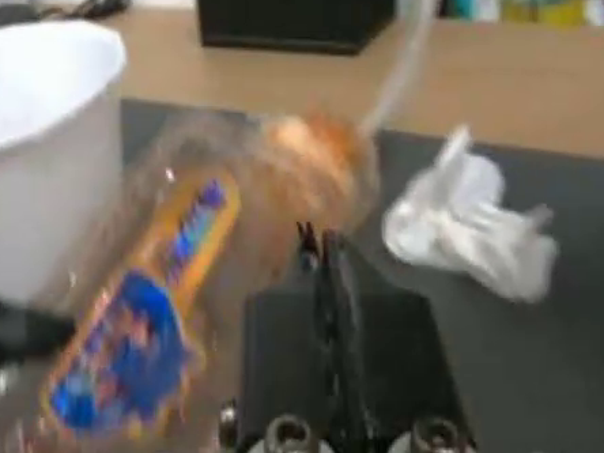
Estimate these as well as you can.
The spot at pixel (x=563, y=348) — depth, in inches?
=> 13.3
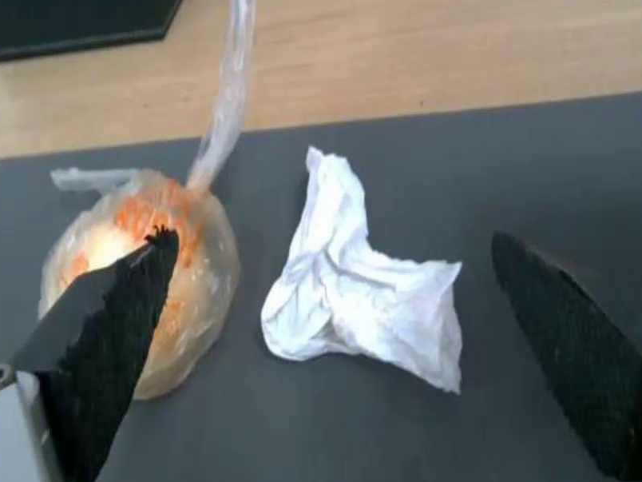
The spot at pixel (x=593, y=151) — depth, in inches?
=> 10.1
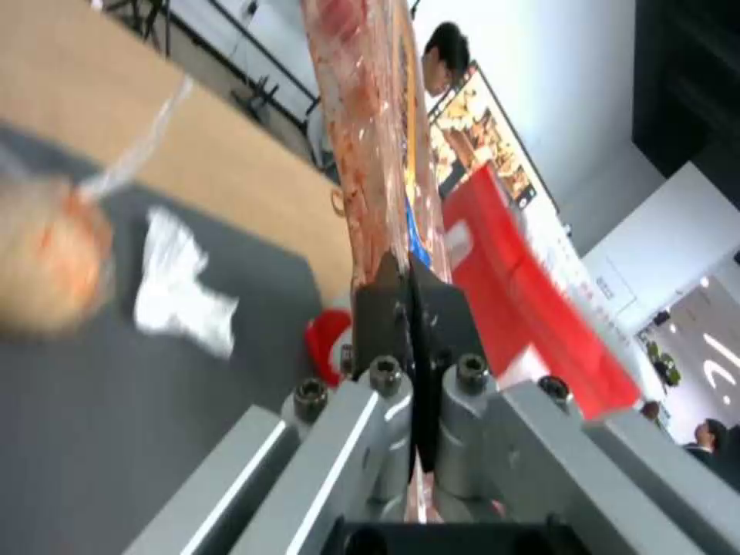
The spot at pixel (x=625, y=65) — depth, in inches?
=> 185.4
